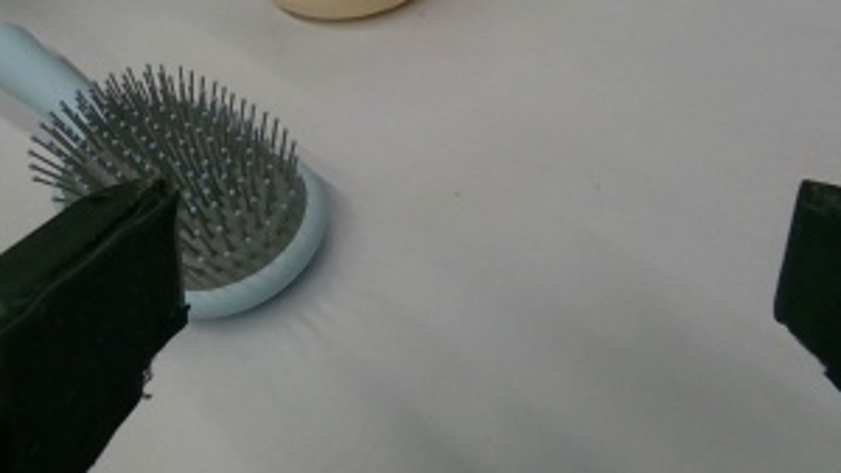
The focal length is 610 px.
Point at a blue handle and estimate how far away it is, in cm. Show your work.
Pixel: (32, 71)
Edges: (8, 91), (42, 46)
Apparent size = sqrt((42 - 8)^2 + (91 - 46)^2) = 56 px
Actual size ≈ 2.6 cm
Distance from the camera = focal length * actual size / apparent size = 610 * 2.6 / 56 = 28.3 cm
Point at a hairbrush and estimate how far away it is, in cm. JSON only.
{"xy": [144, 124], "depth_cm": 21.9}
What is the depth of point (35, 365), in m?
0.058
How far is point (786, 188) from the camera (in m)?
0.212
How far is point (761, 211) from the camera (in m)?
0.207
